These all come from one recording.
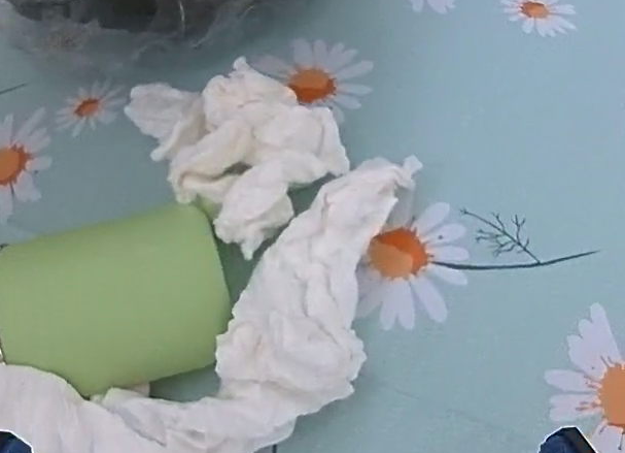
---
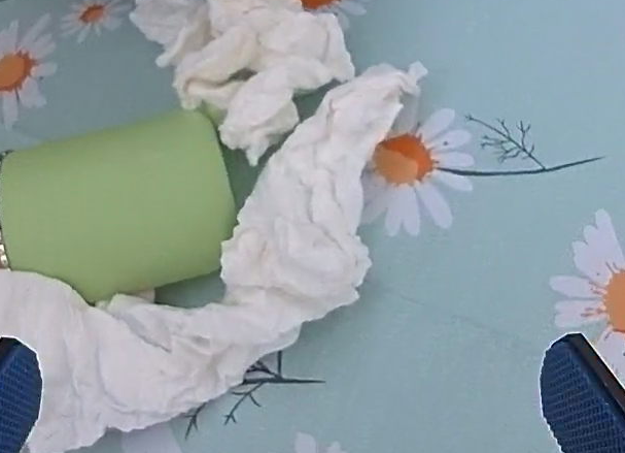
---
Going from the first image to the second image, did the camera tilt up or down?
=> down
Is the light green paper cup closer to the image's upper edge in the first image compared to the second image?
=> no
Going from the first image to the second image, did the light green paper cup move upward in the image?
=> yes
